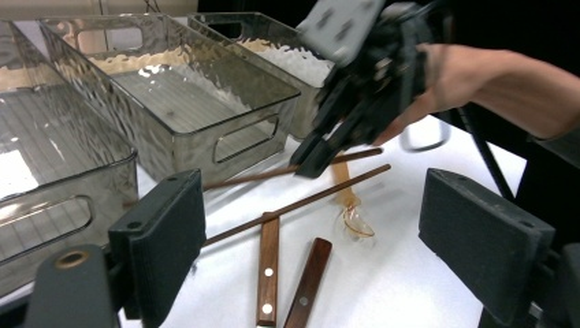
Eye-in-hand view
Of the two, the spot at pixel 133,125 and the spot at pixel 40,89, which is closest to the camera? -> the spot at pixel 133,125
Guess how far the spot at pixel 341,224 is from the lens. A rough figure will do. -> 0.29 m
The spot at pixel 308,194 and the spot at pixel 63,69: distance? A rough figure will do. -> 0.30 m
dist the spot at pixel 365,208 to the spot at pixel 133,125? A rough figure will do. -> 0.24 m
Measured from the camera, is the spot at pixel 267,231 farther than the spot at pixel 365,208? True or false? -> false
